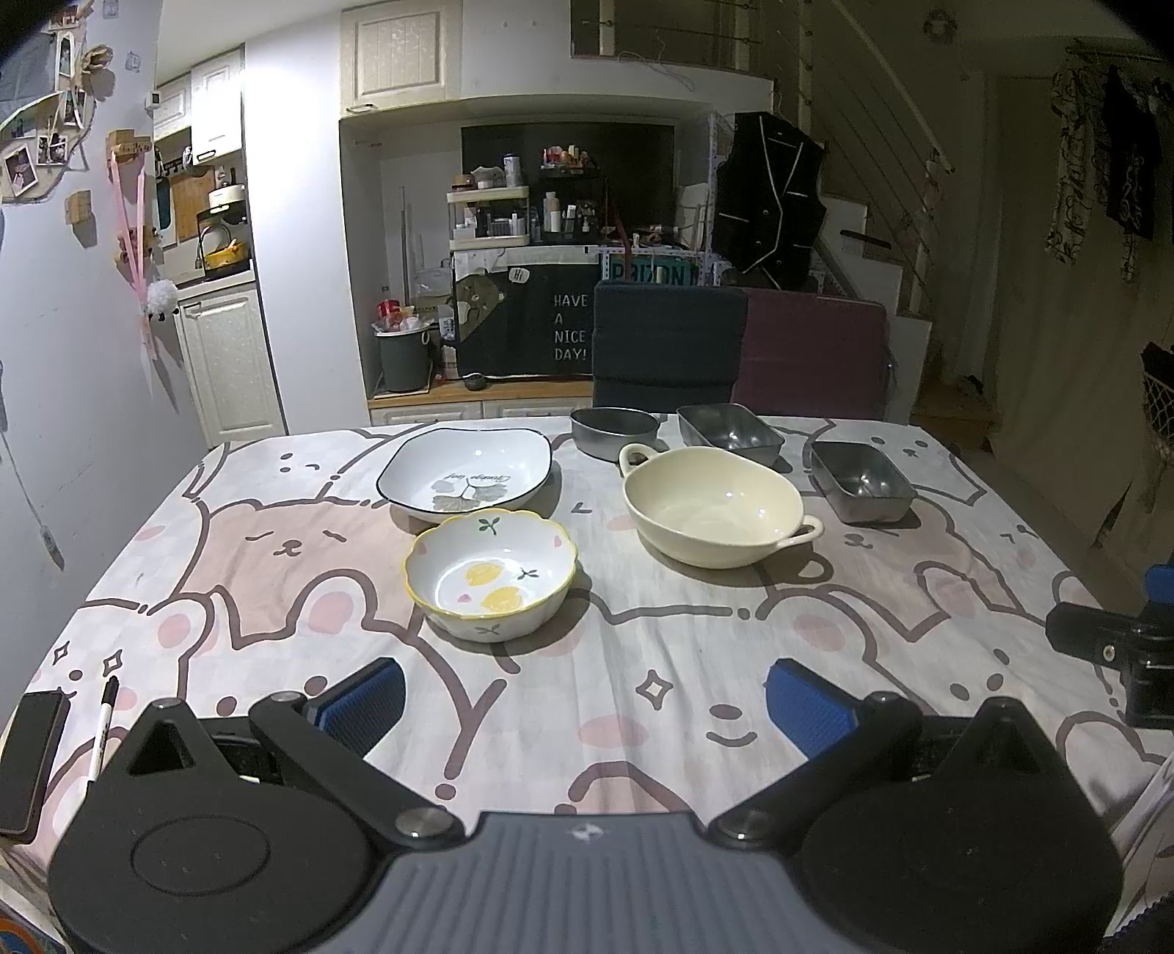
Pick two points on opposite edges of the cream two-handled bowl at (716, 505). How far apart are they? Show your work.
Real size ~ 17.7 cm
Opposite edges: (627, 509), (804, 507)
Apparent size = sqrt((804 - 627)**2 + (509 - 507)**2) = 177 px
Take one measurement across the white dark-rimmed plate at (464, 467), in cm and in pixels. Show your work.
Real size ~ 20.6 cm
Opposite edges: (376, 487), (552, 455)
Apparent size = sqrt((552 - 376)**2 + (487 - 455)**2) = 179 px
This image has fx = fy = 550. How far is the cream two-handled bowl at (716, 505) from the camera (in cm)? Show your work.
Depth = focal length * real size / apparent size = 550 * 17.7 / 177 = 55.0 cm
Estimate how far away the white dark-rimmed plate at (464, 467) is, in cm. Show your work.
Depth = focal length * real size / apparent size = 550 * 20.6 / 179 = 63.3 cm
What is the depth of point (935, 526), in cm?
56.4
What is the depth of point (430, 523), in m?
0.568
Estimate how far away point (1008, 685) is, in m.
0.365
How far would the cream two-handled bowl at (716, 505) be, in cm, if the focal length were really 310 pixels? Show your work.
Depth = focal length * real size / apparent size = 310 * 17.7 / 177 = 31.0 cm
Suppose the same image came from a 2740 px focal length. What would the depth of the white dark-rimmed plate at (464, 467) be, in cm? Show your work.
Depth = focal length * real size / apparent size = 2740 * 20.6 / 179 = 315.3 cm
